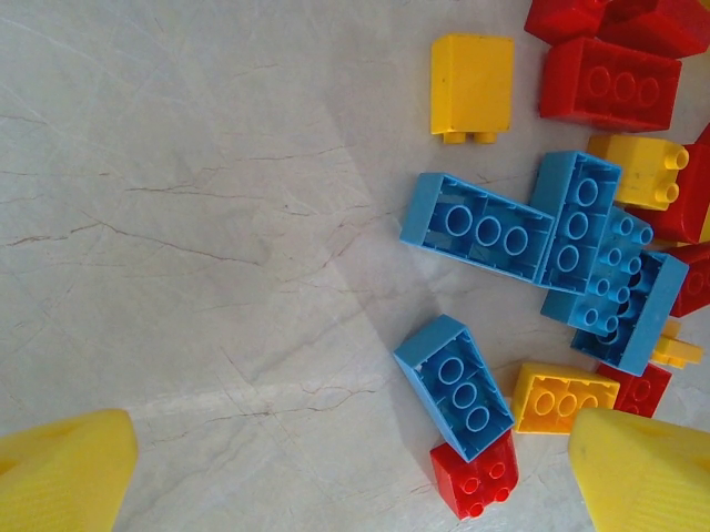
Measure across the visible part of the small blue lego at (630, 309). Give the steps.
True size ≈ 6.4 cm
Edge pixels: (604, 363), (659, 253)
Size in the image = √((659 − 604)² + (363 − 253)²) = 123 px
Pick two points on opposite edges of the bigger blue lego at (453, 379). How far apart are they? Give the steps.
True size ≈ 6.6 cm
Edge pixels: (422, 329), (492, 442)
Size in the image = √((492 − 422)² + (442 − 329)²) = 133 px
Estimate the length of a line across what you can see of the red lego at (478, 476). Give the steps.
True size ≈ 4.2 cm
Edge pixels: (438, 484), (517, 469)
Size in the image = √((517 − 438)² + (484 − 469)²) = 80 px
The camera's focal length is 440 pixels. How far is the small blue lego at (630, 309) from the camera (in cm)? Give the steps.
Distance from the camera = focal length × true size / size in the image = 440 × 6.4 / 123 = 22.9 cm
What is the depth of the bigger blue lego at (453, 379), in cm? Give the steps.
Distance from the camera = focal length × true size / size in the image = 440 × 6.6 / 133 = 21.8 cm
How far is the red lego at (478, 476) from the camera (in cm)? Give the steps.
Distance from the camera = focal length × true size / size in the image = 440 × 4.2 / 80 = 23.1 cm
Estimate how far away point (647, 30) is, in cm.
19.7
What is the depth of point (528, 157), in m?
0.214
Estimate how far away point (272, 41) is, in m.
0.164
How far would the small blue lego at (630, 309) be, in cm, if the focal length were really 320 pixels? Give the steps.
Distance from the camera = focal length × true size / size in the image = 320 × 6.4 / 123 = 16.7 cm
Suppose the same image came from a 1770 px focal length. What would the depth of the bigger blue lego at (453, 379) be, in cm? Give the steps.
Distance from the camera = focal length × true size / size in the image = 1770 × 6.6 / 133 = 87.8 cm
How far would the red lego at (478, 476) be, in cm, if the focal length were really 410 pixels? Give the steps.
Distance from the camera = focal length × true size / size in the image = 410 × 4.2 / 80 = 21.5 cm
